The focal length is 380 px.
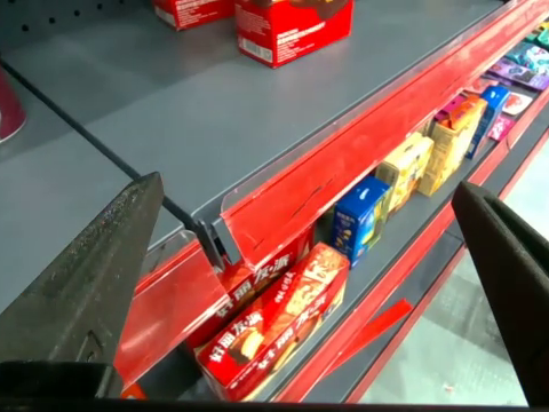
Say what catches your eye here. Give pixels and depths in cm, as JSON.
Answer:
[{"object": "shelf", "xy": [142, 126], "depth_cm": 24.0}]

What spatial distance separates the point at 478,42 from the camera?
1.118 feet

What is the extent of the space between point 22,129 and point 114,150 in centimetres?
8.7

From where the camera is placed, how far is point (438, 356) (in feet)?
3.44

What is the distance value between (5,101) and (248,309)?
34.5 cm

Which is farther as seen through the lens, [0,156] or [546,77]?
[546,77]

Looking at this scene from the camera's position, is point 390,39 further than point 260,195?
Yes

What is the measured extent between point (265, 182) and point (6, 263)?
0.434 ft

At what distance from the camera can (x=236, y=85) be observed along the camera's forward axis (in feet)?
0.89

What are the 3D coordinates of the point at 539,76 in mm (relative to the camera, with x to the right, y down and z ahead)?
(731, -359, 1048)

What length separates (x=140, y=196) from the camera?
0.11m

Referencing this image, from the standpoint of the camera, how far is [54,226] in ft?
0.64

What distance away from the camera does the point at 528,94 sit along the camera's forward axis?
100.7cm

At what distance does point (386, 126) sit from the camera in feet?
0.88

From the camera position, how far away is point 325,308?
56.4 centimetres

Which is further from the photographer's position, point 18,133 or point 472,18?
point 472,18

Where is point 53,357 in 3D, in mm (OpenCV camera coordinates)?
(-40, 27, 67)

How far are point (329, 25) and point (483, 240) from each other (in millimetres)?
255
